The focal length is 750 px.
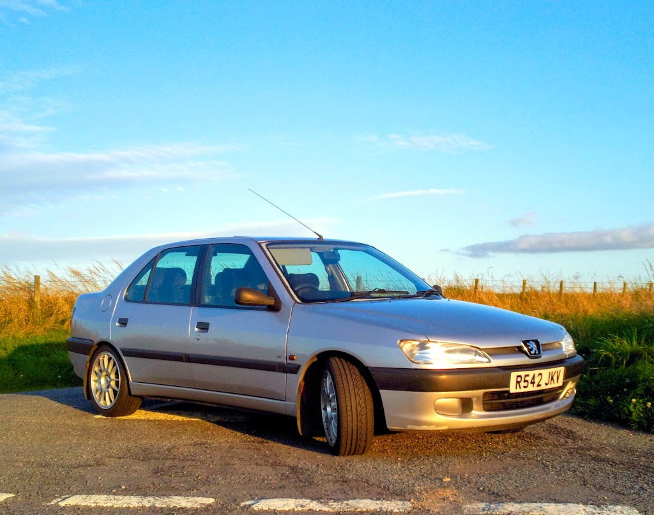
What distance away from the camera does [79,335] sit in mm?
7359

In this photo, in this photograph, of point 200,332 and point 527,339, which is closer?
point 527,339

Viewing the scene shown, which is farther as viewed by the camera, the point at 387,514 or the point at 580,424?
the point at 580,424

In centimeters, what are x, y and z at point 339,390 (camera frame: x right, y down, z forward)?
(8, 88, 495)

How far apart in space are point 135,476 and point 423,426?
6.00ft

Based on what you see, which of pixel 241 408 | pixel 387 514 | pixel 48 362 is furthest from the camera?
pixel 48 362

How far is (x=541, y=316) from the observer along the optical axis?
1109 cm

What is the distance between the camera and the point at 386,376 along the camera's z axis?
4.84 metres

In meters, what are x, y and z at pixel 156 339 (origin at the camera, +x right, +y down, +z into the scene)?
(-1.46, 0.70, 6.46)

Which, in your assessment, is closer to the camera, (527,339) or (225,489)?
(225,489)

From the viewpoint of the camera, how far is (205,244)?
6613 millimetres

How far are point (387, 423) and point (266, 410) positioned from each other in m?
1.11

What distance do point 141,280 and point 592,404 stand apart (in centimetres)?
432

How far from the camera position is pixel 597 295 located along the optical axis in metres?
14.0

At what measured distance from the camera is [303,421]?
211 inches

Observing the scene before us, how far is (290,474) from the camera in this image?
4605mm

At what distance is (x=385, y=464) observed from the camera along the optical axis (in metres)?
4.81

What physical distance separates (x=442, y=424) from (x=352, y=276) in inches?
72.0

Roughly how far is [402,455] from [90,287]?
40.5 feet

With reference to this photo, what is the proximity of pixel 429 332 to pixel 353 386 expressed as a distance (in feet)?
2.01

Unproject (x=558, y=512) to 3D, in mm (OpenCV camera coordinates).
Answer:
(1169, 1290, 3791)

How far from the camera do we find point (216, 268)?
6.36m

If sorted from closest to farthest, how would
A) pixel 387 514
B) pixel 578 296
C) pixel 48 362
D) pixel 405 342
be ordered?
pixel 387 514 → pixel 405 342 → pixel 48 362 → pixel 578 296
